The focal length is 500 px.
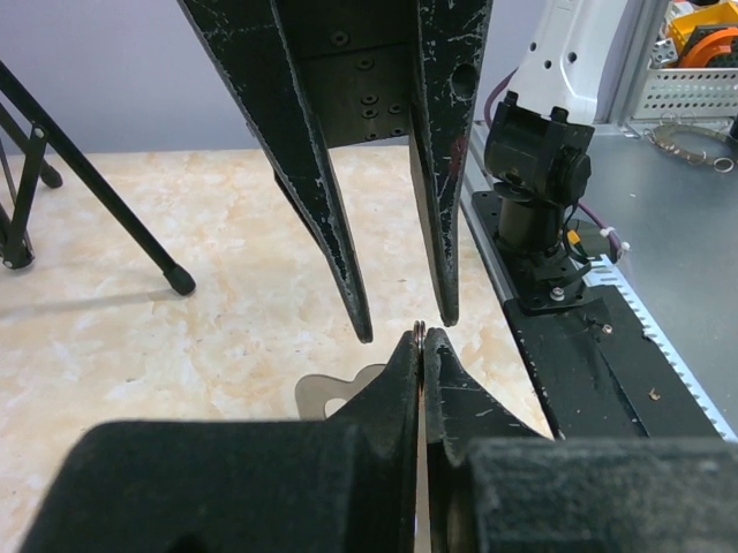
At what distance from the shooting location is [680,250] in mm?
500

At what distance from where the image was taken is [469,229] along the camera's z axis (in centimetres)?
53.7

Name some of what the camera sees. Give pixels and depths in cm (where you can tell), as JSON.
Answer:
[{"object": "silver key", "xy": [328, 393], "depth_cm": 37.9}, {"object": "keyring", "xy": [421, 330]}]

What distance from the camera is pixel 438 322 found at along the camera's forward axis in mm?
433

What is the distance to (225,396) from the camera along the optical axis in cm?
37.9

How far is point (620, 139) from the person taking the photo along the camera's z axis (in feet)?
2.304

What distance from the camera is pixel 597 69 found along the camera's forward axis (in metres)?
0.374

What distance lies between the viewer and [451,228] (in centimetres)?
15.2

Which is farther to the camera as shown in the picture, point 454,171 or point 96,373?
point 96,373

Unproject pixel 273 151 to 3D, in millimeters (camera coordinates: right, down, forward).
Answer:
(-25, -34, 139)

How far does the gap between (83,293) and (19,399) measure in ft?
0.369

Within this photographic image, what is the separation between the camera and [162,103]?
69.4 cm

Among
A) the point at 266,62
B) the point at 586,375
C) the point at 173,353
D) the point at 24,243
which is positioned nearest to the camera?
the point at 266,62

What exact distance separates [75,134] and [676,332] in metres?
0.764

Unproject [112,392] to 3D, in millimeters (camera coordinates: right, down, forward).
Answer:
(-186, 85, 385)

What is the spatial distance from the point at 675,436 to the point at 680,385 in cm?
5.0

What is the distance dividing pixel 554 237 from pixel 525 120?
0.124 meters

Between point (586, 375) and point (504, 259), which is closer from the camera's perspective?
point (586, 375)
